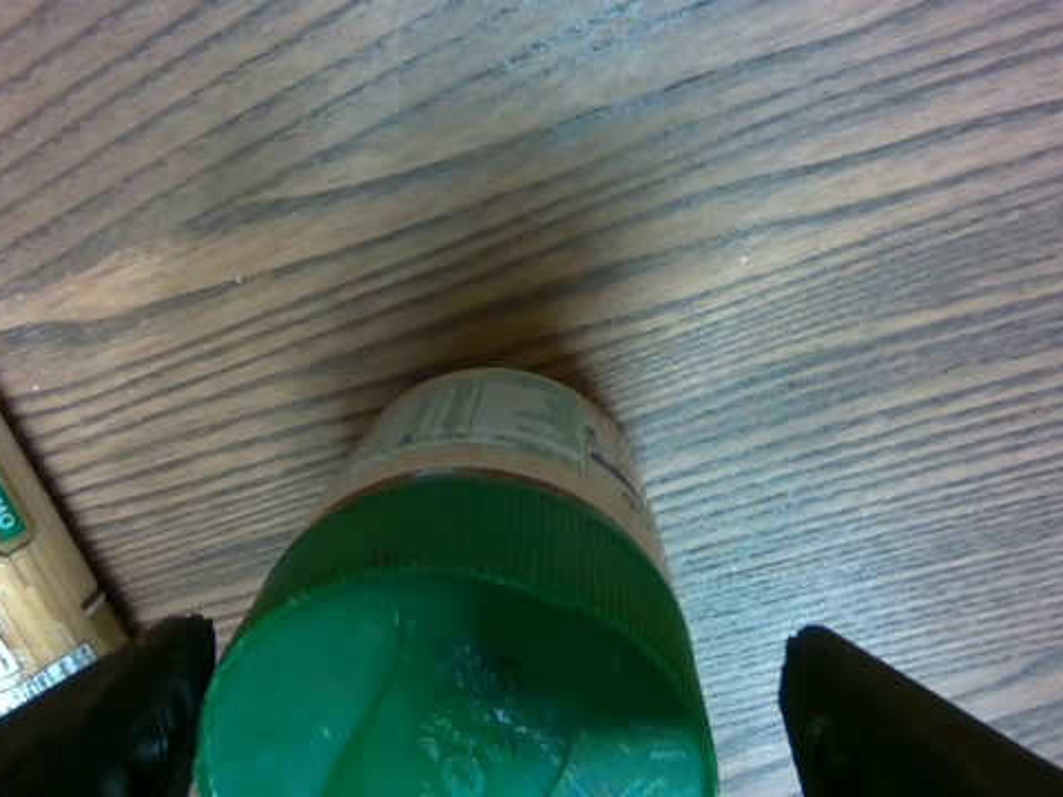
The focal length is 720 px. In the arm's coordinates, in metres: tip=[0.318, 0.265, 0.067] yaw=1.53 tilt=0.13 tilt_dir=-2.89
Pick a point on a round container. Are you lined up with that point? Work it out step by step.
Round container: pixel (457, 663)
Where the gripper would land: (497, 659)
Offset right in the picture ≈ -0.004 m
Offset up in the picture ≈ 0.009 m
Picture right, in the arm's axes = (cos(yaw), sin(yaw)) = (cos(1.53), sin(1.53)) = (0.041, 0.999)
Picture up, in the arm's axes = (-sin(yaw), cos(yaw)) = (-0.999, 0.041)
Move = offset right × picture right + offset up × picture up = -0.004 × (0.041, 0.999) + 0.009 × (-0.999, 0.041) = (-0.009, -0.004) m
Target = tip + move = (0.318, 0.265) + (-0.009, -0.004) = (0.309, 0.261) m
Length of the move = √((-0.009)² + (-0.004)²) = 0.010 m
Lined up (within 0.02 m)? 0.010 < 0.02, so yes
